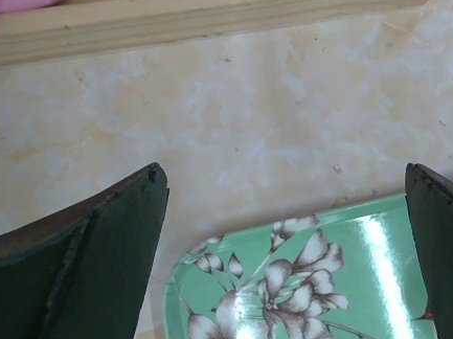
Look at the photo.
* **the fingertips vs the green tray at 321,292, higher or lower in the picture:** Higher
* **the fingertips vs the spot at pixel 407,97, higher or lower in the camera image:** Lower
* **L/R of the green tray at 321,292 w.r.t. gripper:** Right
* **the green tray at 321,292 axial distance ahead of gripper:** 1.9 cm
